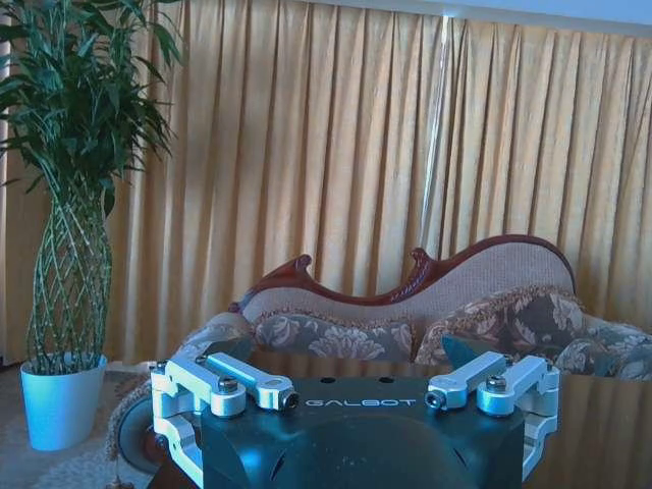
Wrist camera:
Q: what is distance of the spot at (340,231) to the camera
A: ~8.1 ft
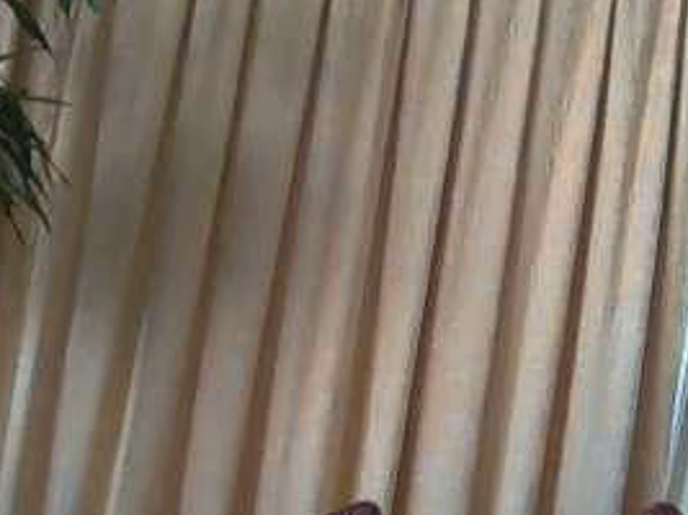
Q: what is distance of the spot at (351,176) to the camera
A: ~8.2 ft
